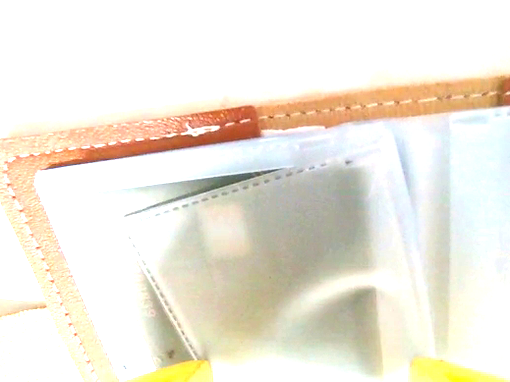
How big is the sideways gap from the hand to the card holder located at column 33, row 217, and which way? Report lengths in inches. 2.4 inches to the left
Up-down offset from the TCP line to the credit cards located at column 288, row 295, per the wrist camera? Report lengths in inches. 0.9 inches up
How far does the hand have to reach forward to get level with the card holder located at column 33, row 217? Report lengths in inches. 0.3 inches
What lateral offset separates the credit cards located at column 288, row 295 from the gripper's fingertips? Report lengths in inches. 0.2 inches to the left
